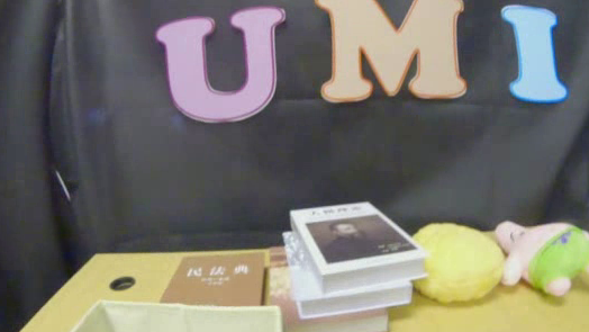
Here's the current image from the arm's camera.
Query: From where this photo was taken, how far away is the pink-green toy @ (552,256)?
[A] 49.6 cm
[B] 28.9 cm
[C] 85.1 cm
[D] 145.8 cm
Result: A
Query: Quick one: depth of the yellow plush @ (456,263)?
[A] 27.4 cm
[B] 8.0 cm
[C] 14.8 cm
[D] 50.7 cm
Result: D
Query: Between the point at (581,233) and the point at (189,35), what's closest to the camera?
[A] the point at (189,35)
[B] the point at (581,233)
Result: B
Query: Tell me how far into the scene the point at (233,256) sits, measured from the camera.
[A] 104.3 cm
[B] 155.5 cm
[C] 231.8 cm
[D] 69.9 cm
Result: D
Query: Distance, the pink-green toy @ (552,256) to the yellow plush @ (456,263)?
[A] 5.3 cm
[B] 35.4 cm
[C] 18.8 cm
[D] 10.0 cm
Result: C
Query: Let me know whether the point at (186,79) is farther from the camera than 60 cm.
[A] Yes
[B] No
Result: A
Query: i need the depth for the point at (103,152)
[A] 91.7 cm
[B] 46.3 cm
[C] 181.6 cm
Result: A
